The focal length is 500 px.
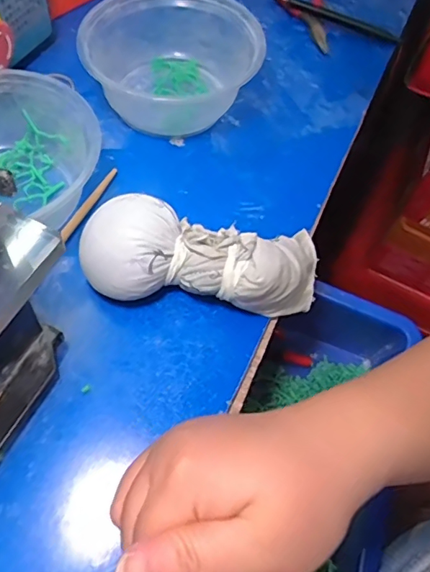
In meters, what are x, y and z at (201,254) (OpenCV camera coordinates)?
(-0.008, -0.019, 0.290)

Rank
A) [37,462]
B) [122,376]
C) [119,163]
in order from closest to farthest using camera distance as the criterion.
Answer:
[37,462] → [122,376] → [119,163]

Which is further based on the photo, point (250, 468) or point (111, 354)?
point (111, 354)

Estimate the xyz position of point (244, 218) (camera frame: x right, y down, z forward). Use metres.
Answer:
(0.021, -0.048, 0.358)

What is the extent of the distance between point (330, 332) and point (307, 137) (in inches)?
6.64

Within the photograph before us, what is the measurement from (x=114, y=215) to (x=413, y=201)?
0.386 m

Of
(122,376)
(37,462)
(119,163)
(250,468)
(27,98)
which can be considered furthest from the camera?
(119,163)

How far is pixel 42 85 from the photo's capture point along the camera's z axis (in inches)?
12.66

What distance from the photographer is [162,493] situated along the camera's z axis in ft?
0.644

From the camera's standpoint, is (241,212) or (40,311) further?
(241,212)

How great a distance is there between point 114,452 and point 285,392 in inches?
7.90

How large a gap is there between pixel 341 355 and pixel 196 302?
0.645 feet

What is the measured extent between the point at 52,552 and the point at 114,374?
0.092 meters

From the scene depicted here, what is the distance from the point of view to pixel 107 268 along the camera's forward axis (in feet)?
0.936

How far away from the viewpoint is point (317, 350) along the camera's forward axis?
46.3 centimetres

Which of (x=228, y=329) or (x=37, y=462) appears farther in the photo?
(x=228, y=329)

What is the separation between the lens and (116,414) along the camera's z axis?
0.936ft

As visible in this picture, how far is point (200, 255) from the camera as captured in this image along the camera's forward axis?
11.41 inches

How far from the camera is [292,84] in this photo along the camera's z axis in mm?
426

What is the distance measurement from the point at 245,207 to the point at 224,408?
14.5 centimetres

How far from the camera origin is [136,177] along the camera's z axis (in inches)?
14.46

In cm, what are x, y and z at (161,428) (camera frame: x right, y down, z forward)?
(-3.0, 7.9, 28.6)

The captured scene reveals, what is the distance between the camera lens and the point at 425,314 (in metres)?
0.696
